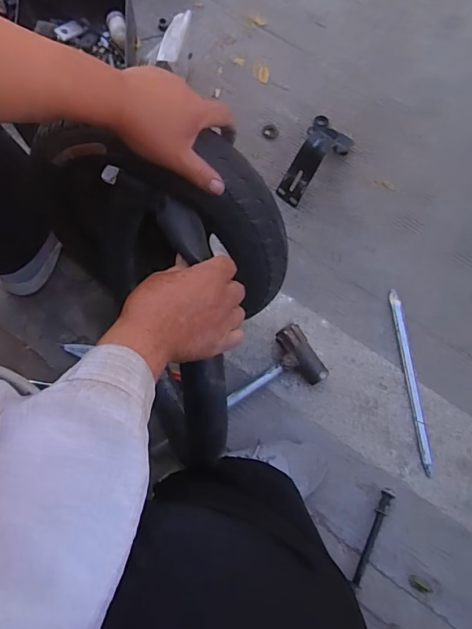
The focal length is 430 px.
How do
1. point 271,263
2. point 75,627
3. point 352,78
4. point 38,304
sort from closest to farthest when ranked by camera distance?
point 75,627, point 271,263, point 38,304, point 352,78

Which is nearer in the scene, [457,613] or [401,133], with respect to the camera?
[457,613]

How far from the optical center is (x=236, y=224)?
17.72 inches

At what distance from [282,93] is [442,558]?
33.64 inches

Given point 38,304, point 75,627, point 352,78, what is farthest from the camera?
point 352,78

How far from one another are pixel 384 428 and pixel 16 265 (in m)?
0.614

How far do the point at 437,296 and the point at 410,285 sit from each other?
0.049 metres

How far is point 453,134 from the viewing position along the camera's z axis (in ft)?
2.805

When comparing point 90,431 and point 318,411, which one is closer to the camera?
point 90,431

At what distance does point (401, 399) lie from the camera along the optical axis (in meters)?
0.684

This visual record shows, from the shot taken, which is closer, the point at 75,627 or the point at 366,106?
the point at 75,627

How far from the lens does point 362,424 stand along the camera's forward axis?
66.8 cm

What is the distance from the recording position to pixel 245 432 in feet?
2.143

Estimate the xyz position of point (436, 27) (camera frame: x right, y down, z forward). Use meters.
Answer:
(0.443, -0.634, 0.959)

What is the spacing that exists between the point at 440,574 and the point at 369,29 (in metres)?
1.038

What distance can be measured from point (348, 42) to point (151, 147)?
758 millimetres

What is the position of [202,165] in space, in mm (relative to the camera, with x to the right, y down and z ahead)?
(-31, -139, 406)

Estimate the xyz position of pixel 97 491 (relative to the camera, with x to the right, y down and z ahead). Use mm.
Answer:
(-79, 101, 249)

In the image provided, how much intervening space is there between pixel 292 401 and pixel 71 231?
0.420 meters

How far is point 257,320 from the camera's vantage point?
2.357 feet

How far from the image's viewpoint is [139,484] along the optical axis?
0.256 m

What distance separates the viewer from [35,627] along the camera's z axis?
19.4 cm

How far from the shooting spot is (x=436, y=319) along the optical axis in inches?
28.87
